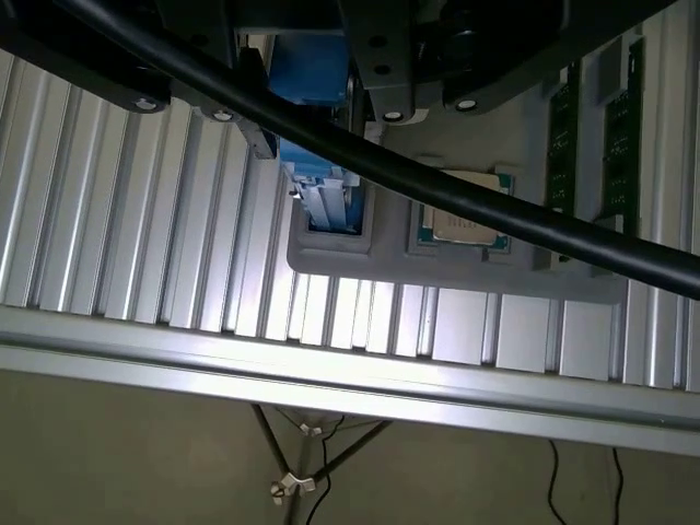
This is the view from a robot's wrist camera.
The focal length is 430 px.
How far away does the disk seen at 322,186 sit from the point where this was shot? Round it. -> 14 centimeters
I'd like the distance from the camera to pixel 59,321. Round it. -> 26 centimeters
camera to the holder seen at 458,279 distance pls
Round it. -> 26 centimeters
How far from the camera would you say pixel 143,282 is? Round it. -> 26 centimeters
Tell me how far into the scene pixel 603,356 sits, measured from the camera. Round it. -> 26 centimeters
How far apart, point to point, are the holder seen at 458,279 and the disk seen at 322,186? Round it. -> 15 centimeters
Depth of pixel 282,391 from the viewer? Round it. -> 26 centimeters
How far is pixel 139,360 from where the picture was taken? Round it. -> 26 centimeters
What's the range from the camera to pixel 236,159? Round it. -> 27 centimeters
